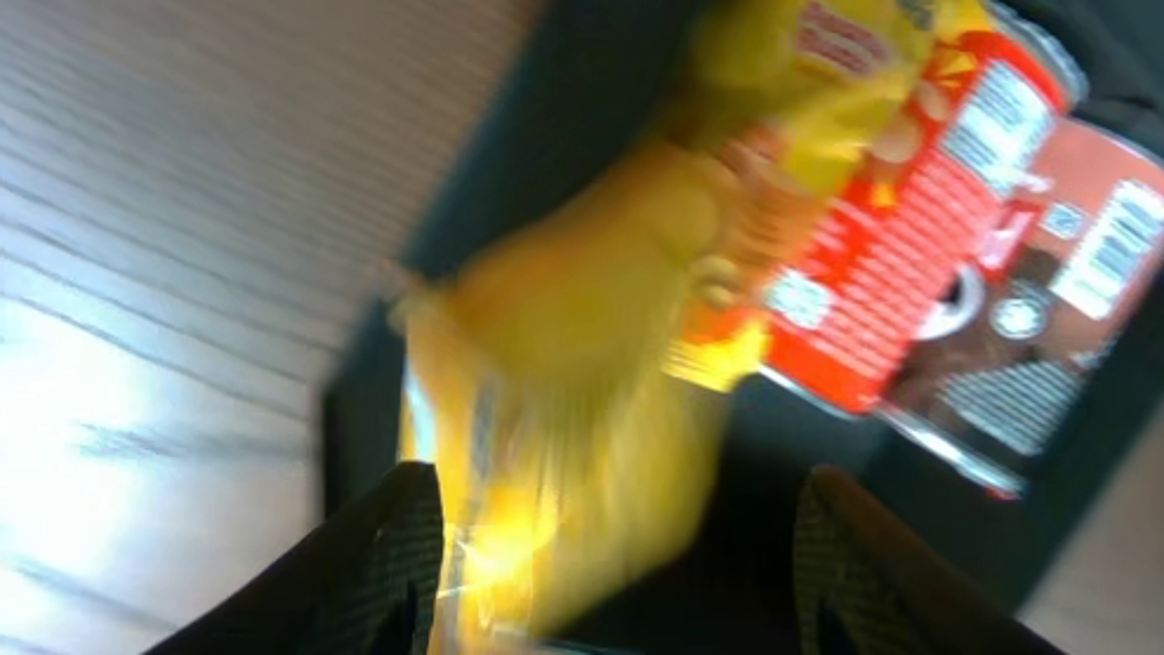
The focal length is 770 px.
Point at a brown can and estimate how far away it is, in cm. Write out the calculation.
Pixel: (1023, 326)
Edge pixels: (943, 455), (1137, 146)
Size in pixels = sqrt((1137 - 943)^2 + (455 - 146)^2) = 365 px
Actual size: about 9.8 cm
Distance = focal length * actual size / size in pixels = 770 * 9.8 / 365 = 20.7 cm
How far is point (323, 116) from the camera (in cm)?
19.4
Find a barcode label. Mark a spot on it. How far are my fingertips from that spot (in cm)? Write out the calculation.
Where the fingertips would meet: at (605, 502), depth: about 9.5 cm
Barcode label: at (1122, 234), depth: about 20.5 cm
Forward = object depth - fingertip depth = 20.5 - 9.5 = 11.0 cm
Right of the fingertips: about 13.9 cm
Down from the fingertips: about -3.3 cm
Distance = sqrt(forward^2 + right^2 + down^2) = sqrt(11.0^2 + 13.9^2 + (-3.3)^2) = 18.0 cm
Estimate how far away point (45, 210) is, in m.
0.18
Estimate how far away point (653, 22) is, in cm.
15.4
